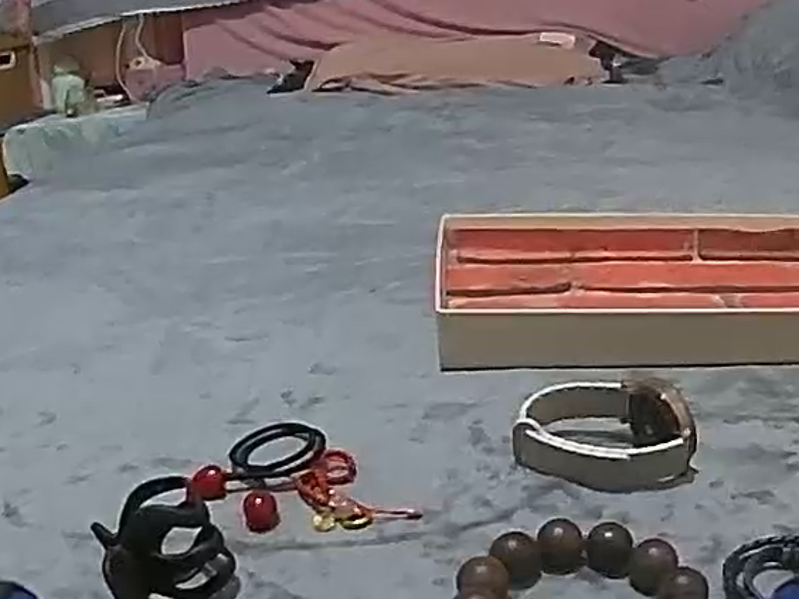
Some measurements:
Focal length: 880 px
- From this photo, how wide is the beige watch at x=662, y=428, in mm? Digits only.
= 83
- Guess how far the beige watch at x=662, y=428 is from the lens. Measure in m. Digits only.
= 0.386
